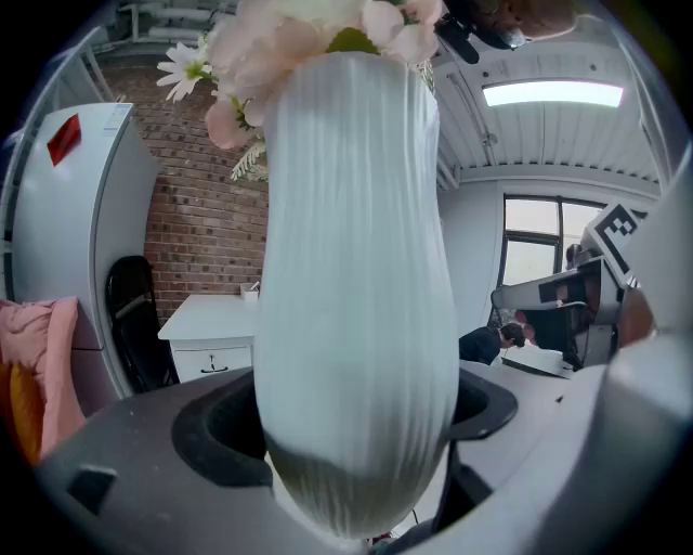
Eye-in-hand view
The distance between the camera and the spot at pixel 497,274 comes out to 71.1 in.
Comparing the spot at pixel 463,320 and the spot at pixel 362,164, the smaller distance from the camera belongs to the spot at pixel 362,164.
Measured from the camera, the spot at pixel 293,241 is 2.4 in away.
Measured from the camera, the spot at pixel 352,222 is 2.4 in away.
